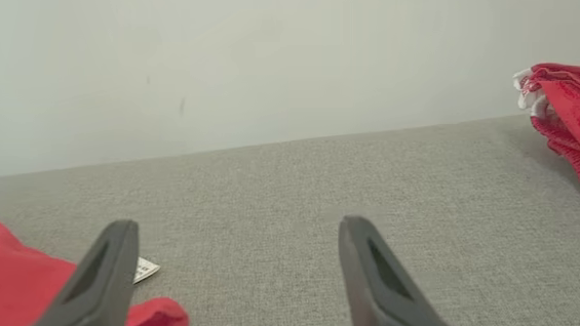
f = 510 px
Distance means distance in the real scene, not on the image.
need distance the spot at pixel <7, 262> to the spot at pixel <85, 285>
0.171 m
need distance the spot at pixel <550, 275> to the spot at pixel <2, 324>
0.259 m
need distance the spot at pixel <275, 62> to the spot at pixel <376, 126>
0.143 m
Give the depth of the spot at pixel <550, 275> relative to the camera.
0.254 m
